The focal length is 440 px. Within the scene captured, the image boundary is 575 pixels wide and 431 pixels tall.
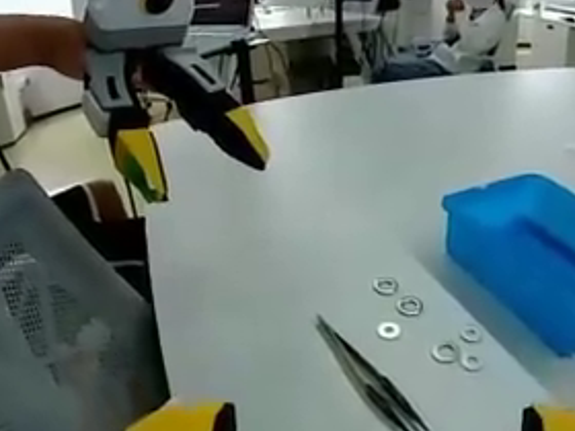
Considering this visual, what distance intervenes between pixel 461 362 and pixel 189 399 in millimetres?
181

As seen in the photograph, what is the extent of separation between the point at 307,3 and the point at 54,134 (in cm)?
269.5

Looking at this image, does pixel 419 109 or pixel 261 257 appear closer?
pixel 261 257

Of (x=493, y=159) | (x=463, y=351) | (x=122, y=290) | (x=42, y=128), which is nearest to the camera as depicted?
(x=463, y=351)

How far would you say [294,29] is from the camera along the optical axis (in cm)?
215.4

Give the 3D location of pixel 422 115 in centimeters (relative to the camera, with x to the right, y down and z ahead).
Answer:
(22.1, -16.9, 68.9)

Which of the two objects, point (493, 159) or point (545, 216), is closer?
point (545, 216)

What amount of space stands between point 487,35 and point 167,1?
2.21 metres

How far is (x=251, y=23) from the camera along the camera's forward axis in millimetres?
853

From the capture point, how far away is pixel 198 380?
277mm

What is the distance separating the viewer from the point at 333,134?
25.14 inches

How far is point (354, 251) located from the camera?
38.3cm

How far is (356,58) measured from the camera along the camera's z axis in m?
2.35

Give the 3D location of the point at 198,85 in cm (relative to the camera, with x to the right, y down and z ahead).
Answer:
(-6.6, -9.1, 29.5)

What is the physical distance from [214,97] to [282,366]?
0.19 m

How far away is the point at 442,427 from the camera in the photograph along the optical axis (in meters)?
0.22

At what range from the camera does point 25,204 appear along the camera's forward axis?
0.27 m

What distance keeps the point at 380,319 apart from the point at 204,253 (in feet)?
0.60

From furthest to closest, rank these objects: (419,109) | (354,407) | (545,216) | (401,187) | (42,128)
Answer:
(42,128) > (419,109) > (401,187) > (545,216) > (354,407)

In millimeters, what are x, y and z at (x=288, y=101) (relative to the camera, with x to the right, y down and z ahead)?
(-3, -218, 820)

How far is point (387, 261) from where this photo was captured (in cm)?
36.5

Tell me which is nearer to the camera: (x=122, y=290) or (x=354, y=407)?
(x=354, y=407)

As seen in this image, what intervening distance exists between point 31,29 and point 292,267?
306mm
